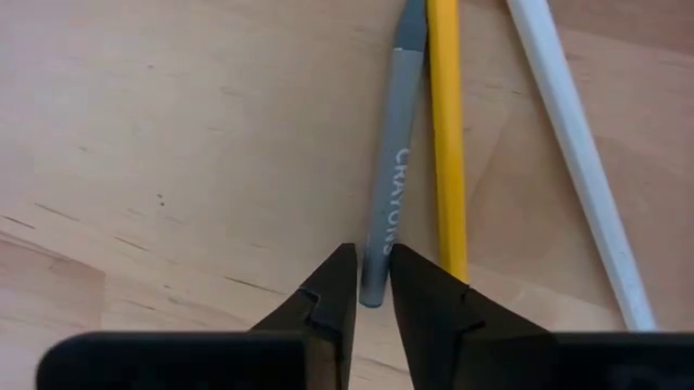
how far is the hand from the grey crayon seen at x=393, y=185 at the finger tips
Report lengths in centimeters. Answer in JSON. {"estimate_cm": 2.6}
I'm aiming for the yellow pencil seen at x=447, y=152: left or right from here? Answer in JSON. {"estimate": "right"}
